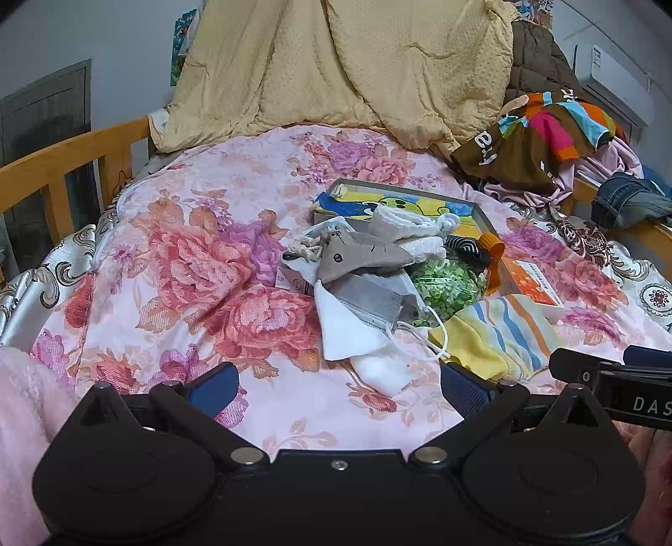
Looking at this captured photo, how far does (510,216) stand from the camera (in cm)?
65.8

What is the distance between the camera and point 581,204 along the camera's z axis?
2.063ft

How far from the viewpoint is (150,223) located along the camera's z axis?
0.990ft

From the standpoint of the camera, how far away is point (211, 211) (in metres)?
0.408

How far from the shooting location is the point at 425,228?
0.389 metres

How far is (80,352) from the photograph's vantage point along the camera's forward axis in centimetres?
20.0

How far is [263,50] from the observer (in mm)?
853

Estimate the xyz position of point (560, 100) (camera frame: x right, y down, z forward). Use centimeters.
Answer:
(69.2, -59.3, 66.6)

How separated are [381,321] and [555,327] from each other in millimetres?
263

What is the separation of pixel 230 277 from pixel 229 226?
12.9 centimetres

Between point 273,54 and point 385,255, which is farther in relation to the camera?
point 273,54

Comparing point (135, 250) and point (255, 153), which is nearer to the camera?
point (135, 250)

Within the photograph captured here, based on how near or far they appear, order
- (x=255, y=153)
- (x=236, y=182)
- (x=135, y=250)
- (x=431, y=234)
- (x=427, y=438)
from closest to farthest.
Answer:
(x=427, y=438)
(x=135, y=250)
(x=431, y=234)
(x=236, y=182)
(x=255, y=153)

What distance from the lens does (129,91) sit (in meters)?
0.980

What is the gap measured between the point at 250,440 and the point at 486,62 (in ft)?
3.744

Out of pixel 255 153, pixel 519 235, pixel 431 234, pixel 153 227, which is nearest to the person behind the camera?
pixel 153 227

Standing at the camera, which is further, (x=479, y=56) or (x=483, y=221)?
(x=479, y=56)

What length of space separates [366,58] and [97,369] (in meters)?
1.176

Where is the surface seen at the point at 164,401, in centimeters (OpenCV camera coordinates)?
(-5.2, 3.3, 7.9)

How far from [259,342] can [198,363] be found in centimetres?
6.2

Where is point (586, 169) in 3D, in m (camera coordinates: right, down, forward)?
(0.667, -0.325, 0.609)

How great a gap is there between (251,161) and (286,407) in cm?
63.1

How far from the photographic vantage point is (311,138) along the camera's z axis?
0.802m
